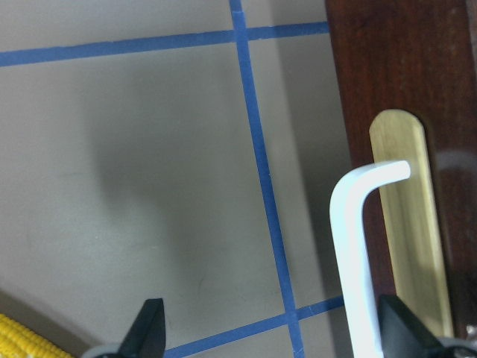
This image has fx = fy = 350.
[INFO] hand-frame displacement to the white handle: right 30 mm; up 57 mm; back 24 mm
